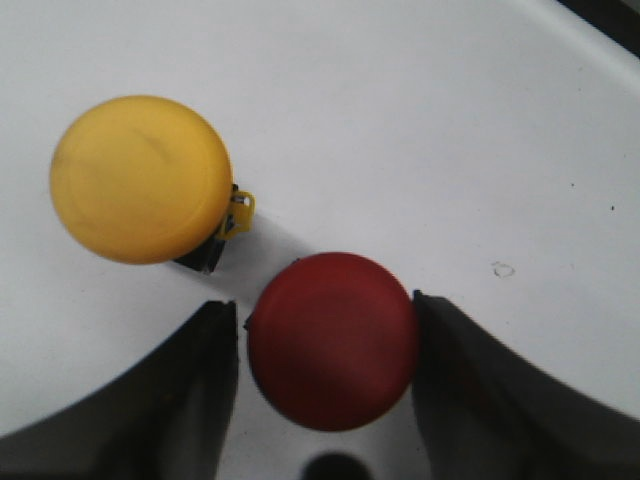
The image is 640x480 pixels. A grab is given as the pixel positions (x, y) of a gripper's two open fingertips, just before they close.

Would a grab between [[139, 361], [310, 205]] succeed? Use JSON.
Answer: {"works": false, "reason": "slips"}

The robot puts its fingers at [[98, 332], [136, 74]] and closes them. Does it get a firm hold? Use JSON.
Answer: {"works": true}

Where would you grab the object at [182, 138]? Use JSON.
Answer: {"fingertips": [[66, 275], [251, 135]]}

